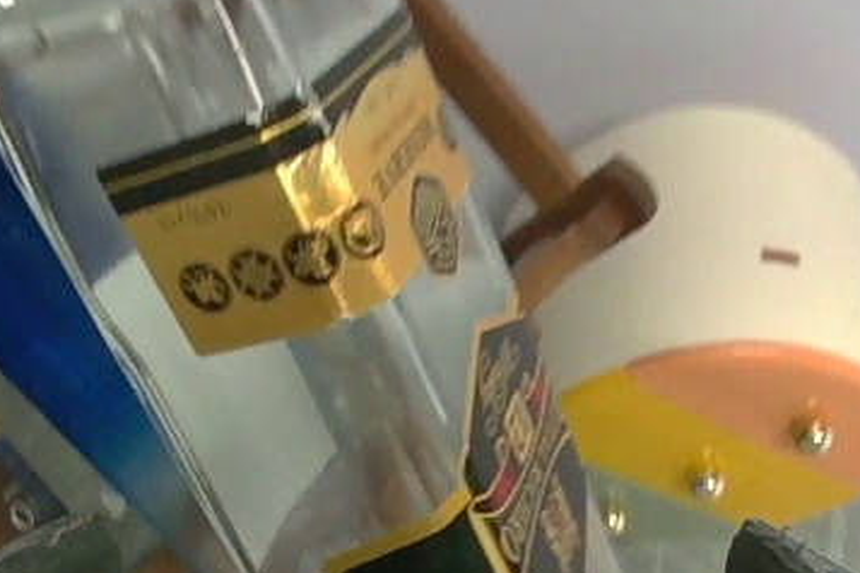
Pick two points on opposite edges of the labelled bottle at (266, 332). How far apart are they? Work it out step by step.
True size: about 7.3 cm
Opposite edges: (140, 392), (487, 230)
Apparent size = sqrt((487 - 140)^2 + (392 - 230)^2) = 383 px
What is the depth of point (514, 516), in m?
0.206
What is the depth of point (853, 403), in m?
0.548
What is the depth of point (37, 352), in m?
0.355
